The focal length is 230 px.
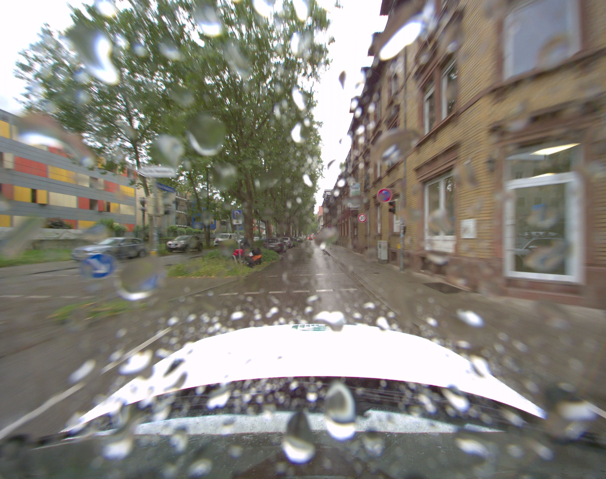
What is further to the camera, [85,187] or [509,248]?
[85,187]

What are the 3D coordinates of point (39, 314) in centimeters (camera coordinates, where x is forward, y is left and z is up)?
(479, 565, -159)

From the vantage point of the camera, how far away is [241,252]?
12218mm

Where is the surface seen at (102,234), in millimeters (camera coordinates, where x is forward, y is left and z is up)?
(25461, 23020, 385)

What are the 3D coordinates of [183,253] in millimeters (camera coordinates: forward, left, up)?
(6293, 3425, -412)

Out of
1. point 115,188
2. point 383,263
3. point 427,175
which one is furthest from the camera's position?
point 115,188

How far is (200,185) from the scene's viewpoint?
26.8 feet

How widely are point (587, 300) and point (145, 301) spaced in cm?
967

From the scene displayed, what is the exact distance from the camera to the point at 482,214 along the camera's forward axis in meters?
5.58

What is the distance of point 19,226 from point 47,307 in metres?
27.4

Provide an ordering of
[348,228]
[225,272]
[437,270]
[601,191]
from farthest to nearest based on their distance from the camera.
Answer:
[348,228] → [225,272] → [437,270] → [601,191]

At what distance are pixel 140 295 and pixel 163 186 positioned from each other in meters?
4.10

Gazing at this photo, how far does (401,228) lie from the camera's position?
10.4m

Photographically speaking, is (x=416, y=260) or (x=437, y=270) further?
(x=416, y=260)

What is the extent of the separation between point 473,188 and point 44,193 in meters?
35.8

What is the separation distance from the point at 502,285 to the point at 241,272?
29.4 ft

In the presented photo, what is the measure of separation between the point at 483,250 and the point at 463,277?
0.88 meters

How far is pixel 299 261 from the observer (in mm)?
15115

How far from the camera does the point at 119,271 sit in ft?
18.7

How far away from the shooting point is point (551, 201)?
4.99 m

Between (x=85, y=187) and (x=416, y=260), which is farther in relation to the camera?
(x=85, y=187)

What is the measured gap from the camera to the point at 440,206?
9262mm

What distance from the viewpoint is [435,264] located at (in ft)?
24.8
